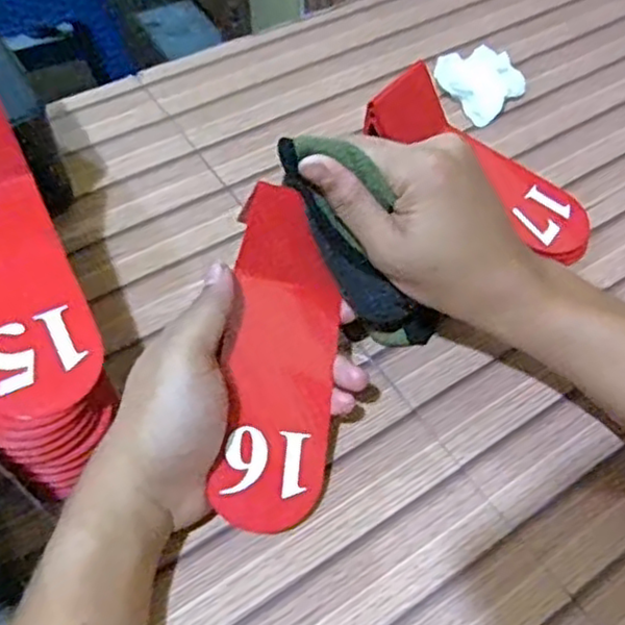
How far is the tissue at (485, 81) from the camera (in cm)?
56.1
